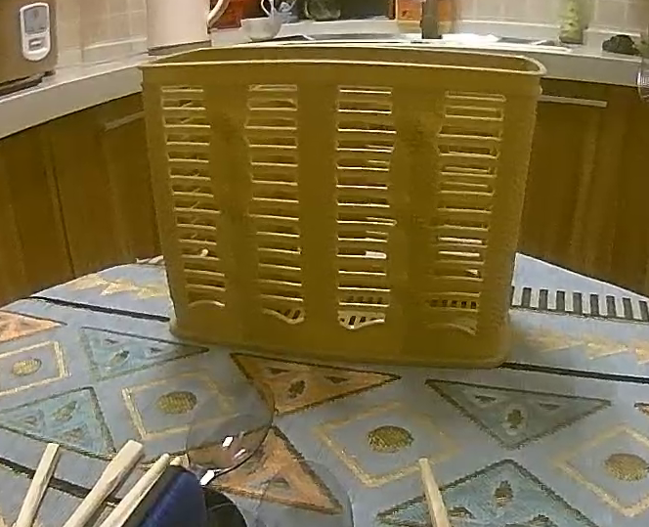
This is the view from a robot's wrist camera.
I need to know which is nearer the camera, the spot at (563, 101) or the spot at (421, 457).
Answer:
the spot at (421, 457)
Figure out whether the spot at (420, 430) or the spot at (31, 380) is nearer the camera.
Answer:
the spot at (420, 430)
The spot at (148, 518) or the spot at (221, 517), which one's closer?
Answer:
the spot at (148, 518)
